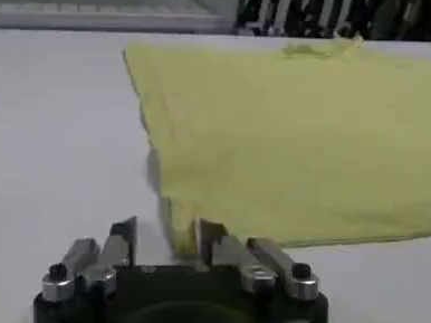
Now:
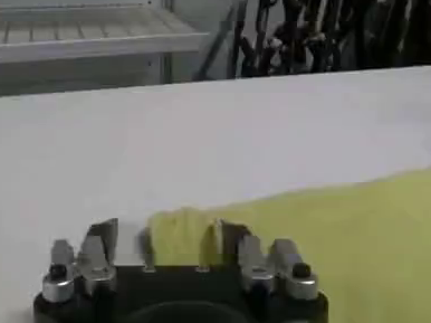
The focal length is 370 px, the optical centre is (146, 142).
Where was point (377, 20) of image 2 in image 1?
[385, 21]
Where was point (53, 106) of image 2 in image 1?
[90, 36]
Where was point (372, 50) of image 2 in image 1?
hidden
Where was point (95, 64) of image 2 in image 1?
hidden
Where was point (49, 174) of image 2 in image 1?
[84, 60]
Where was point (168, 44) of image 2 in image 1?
[187, 22]
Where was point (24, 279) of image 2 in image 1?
[68, 86]
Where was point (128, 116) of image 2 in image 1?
[135, 44]
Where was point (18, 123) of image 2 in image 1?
[68, 41]
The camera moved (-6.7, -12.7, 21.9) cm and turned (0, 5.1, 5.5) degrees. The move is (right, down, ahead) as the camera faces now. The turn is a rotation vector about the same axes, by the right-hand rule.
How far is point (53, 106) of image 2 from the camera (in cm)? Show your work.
In image 1: (90, 36)
Lens distortion: small
Without the rotation = (90, 36) rotated by (0, -5.1, -5.5) degrees = (46, 42)
Parallax in y = 42 - 106 = -64 px
Pixels from centre = 42 - 142 = -100 px
Depth = (focal length * move down - pixels from centre * move ahead) / parallax = (370 * (-12.7) - (-100) * 21.9) / (-64) = (-4699 - (-2190)) / (-64) = -2509 / (-64) = 39.2 cm
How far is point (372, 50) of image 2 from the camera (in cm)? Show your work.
In image 1: hidden, so can't triangulate
Depth by eye ~ 133.0 cm
